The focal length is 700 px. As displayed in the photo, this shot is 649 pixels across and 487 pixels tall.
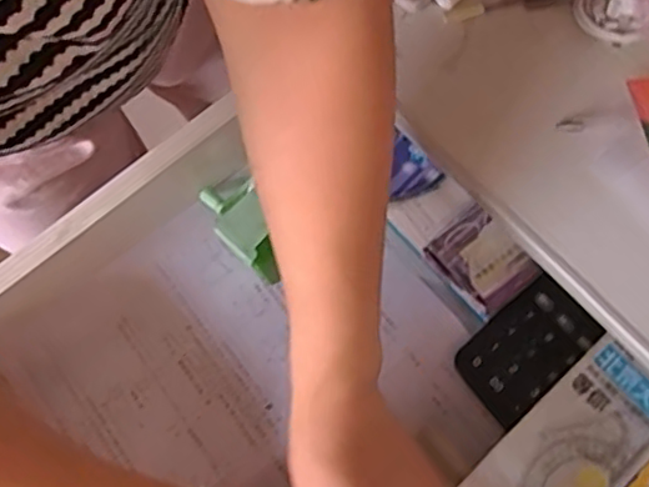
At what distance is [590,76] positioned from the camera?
1.422 feet

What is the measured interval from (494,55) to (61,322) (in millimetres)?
384

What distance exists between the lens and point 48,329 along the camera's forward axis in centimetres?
56.6

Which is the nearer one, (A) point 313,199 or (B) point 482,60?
(A) point 313,199

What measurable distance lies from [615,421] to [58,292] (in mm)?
426

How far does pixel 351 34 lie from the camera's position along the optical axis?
29.8cm

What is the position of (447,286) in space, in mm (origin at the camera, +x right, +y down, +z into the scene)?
(98, 34, 543)

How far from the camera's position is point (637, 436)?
43.5 cm

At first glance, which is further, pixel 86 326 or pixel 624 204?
pixel 86 326

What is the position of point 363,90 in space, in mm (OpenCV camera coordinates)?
(19, -68, 313)

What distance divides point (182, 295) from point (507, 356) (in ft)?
0.847

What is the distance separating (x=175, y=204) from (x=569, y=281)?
12.59 inches

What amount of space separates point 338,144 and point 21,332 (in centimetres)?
35.9

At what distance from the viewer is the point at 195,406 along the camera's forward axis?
1.780 ft

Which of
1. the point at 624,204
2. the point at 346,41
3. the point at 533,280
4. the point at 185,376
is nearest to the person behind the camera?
the point at 346,41

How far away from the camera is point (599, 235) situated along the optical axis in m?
0.396

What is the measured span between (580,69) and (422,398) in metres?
0.258

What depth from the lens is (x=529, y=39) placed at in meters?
0.452

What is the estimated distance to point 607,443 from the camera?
0.438 metres

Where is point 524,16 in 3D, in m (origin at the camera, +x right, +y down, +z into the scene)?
(0.135, -0.152, 0.458)

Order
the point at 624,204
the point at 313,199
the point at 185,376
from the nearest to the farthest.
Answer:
the point at 313,199 < the point at 624,204 < the point at 185,376

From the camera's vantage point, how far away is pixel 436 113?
444mm
